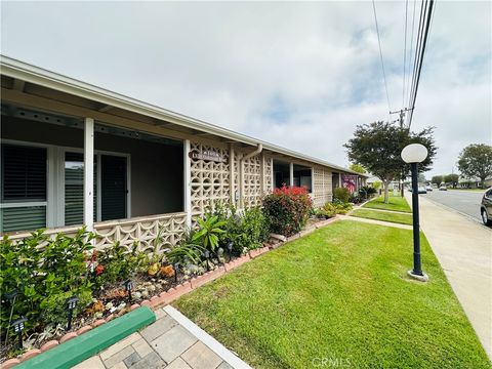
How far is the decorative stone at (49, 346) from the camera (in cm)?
194.6
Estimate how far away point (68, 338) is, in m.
2.047
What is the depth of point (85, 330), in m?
2.148
